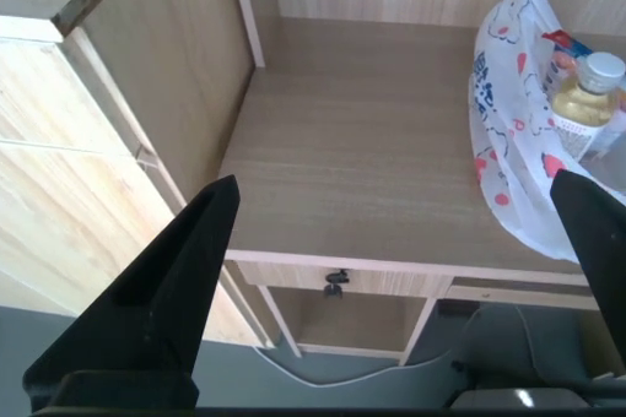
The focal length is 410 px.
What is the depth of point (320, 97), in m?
0.607
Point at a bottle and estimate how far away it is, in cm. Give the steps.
Location: (586, 97)
Opposite edges: (562, 84), (610, 118)
Size in the image = √((610 - 562)² + (118 - 84)²) = 59 px
True size ≈ 5.8 cm
Distance from the camera = focal length · true size / size in the image = 410 · 5.8 / 59 = 40.3 cm
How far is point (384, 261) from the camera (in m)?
0.458
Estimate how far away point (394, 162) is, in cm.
53.8
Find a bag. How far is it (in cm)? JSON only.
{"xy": [521, 155], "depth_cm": 44.8}
